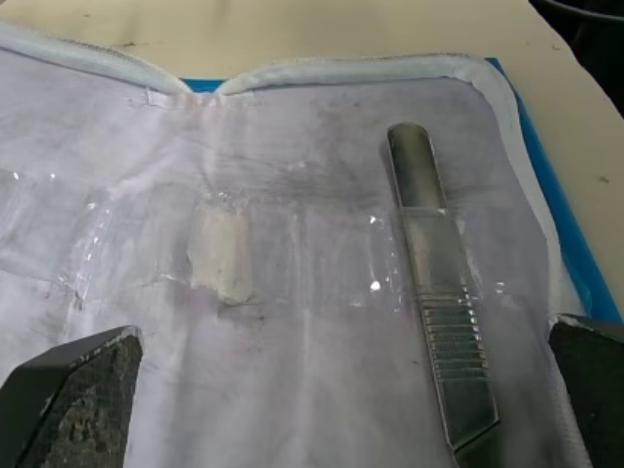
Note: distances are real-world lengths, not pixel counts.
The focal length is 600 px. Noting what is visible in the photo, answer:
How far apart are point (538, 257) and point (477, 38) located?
98 millimetres

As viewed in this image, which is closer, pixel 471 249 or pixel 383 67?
pixel 471 249

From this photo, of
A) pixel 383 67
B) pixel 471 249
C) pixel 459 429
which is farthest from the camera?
pixel 383 67

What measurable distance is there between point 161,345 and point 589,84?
0.412ft

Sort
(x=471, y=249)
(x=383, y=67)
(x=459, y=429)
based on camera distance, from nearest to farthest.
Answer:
(x=459, y=429), (x=471, y=249), (x=383, y=67)

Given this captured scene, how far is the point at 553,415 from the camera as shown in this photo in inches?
3.41

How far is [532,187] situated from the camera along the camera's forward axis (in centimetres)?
12.2

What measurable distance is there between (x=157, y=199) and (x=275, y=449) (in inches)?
2.35

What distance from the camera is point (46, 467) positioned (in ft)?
0.19

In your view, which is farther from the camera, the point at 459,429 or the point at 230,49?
the point at 230,49

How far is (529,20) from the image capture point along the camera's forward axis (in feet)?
0.63

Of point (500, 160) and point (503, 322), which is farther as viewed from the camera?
point (500, 160)

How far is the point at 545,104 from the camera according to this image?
0.494 ft

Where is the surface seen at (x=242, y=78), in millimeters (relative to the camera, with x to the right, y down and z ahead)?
(-18, -40, 157)

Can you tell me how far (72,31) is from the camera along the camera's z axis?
194mm

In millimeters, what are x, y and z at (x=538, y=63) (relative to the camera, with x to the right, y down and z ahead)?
(61, -46, 167)

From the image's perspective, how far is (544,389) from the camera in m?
0.09

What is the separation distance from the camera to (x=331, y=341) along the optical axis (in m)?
0.10

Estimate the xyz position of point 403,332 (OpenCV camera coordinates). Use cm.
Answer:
(1.5, 1.6, 9.7)

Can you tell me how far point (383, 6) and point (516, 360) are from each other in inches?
5.97

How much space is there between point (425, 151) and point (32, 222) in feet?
0.27

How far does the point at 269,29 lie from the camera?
0.20m

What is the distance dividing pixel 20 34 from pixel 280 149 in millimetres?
83
